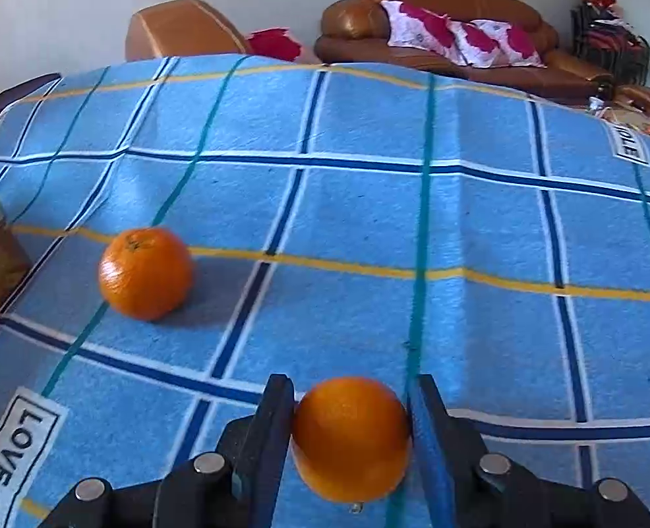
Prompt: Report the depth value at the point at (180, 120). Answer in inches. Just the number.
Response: 11.2

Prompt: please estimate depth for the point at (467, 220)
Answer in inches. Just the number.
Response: 8.6

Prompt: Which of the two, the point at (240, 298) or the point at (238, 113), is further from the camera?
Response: point at (238, 113)

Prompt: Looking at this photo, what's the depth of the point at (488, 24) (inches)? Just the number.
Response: 87.7

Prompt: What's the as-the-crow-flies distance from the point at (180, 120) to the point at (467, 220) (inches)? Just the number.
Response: 8.7

